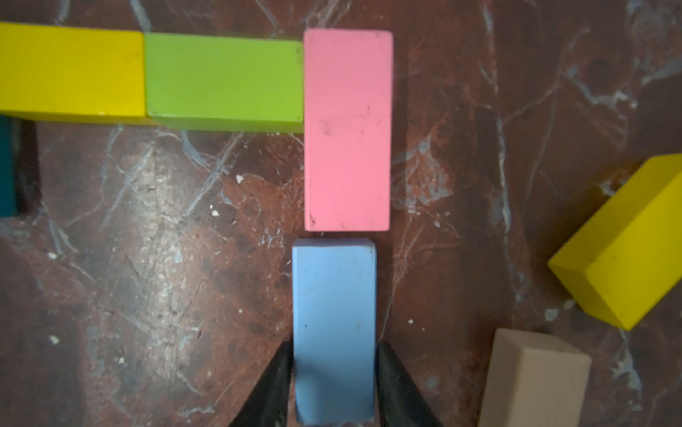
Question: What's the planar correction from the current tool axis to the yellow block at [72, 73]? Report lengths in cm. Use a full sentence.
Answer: Aligning the claw with the yellow block at [72, 73] in the gripper's frame takes 8.2cm to the left and 9.1cm up.

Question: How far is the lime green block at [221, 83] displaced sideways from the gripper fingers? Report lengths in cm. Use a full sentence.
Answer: The lateral offset of the lime green block at [221, 83] from the gripper fingertips is 3.7cm to the left.

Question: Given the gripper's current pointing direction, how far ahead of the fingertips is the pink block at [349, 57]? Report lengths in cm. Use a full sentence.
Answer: For the fingertips to be even with the pink block at [349, 57], the arm must advance 2.7cm.

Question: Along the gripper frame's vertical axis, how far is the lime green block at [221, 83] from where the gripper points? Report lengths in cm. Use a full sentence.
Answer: The up/down move of the end effector in its own frame that lines it up with the lime green block at [221, 83] is 8.8cm up.

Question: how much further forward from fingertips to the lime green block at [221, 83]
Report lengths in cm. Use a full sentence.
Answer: Depth-wise, along the approach, the lime green block at [221, 83] lies in front of the fingers by 2.3cm.

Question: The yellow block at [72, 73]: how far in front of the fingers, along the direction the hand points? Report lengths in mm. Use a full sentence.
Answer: The approach depth from the fingertips to the yellow block at [72, 73] is about 21mm.

